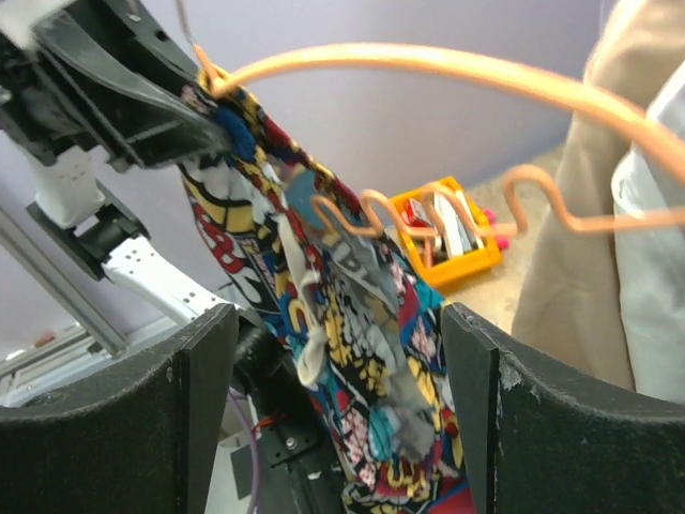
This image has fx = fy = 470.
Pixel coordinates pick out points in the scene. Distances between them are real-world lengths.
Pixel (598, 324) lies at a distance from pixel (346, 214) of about 7.6 inches.
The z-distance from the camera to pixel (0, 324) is 36.7 inches.
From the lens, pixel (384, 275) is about 11.8 inches away.
